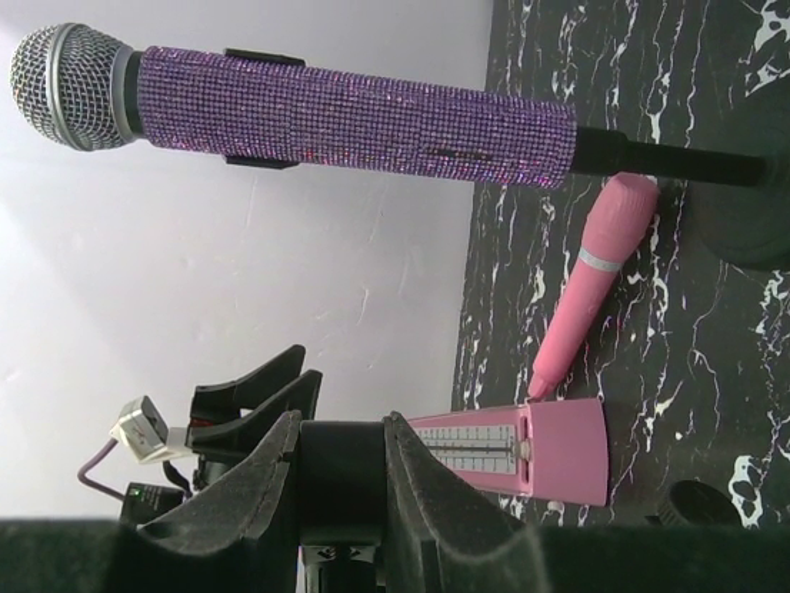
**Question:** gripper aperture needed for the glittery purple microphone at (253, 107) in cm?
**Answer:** 4.3

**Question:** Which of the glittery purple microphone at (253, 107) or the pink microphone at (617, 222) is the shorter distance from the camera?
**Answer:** glittery purple microphone

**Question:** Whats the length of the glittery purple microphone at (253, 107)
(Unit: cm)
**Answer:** 23.3

